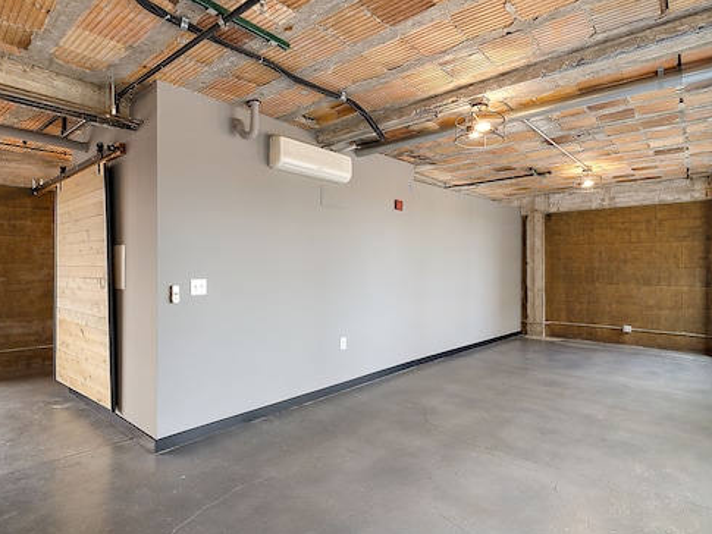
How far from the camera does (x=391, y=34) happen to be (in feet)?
8.48

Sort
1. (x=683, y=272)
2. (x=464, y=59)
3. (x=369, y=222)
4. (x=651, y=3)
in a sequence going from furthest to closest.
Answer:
(x=683, y=272) > (x=369, y=222) > (x=464, y=59) > (x=651, y=3)

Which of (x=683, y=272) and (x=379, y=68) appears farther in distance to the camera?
(x=683, y=272)

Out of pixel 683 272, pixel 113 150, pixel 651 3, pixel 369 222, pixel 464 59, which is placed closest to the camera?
pixel 651 3

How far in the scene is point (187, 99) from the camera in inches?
136

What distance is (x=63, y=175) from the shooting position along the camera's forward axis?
445 cm

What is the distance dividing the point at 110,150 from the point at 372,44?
2292 millimetres

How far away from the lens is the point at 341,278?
460 cm

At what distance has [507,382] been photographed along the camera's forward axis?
4.84 meters

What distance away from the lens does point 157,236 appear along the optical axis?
10.7ft

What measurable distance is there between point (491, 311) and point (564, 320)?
5.34ft

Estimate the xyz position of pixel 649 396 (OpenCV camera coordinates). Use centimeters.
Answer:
(303, 134, 411)

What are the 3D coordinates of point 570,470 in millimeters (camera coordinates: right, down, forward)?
(1427, 1349, 2691)

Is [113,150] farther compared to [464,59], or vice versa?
[113,150]

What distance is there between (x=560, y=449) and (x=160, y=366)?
3.00m

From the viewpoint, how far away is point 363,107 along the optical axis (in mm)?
3754

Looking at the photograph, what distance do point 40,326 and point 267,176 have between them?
14.5 feet

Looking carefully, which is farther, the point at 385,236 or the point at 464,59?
the point at 385,236

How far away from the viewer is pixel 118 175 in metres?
3.73

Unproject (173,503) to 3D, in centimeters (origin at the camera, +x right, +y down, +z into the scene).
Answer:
(-102, 135, 253)

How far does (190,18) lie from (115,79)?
120cm

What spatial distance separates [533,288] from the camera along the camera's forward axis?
7.98 meters

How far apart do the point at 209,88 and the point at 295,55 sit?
0.92 meters
